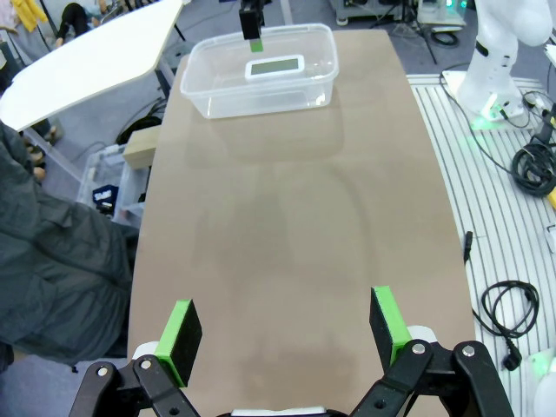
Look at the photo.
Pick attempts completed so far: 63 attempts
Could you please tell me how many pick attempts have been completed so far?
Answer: So far, 63 attempts have been completed.
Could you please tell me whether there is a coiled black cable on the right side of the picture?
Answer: Yes, there is a coiled black cable on the right side.
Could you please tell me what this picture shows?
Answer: The picture shows a mostly bare brown tabletop with a clear plastic container at its far end, seen from above between black gripper fingers with green edges, with cables and equipment around it.
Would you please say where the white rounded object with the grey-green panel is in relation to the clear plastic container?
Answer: The white rounded object is in the clear plastic container.
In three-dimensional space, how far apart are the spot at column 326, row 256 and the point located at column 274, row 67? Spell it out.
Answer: forty-five centimetres
